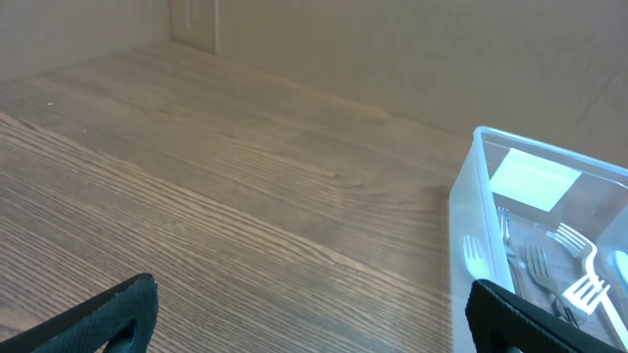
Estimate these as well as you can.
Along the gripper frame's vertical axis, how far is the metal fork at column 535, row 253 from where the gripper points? 166 mm down
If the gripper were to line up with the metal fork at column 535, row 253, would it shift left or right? right
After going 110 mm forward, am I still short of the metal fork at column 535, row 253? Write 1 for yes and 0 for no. 1
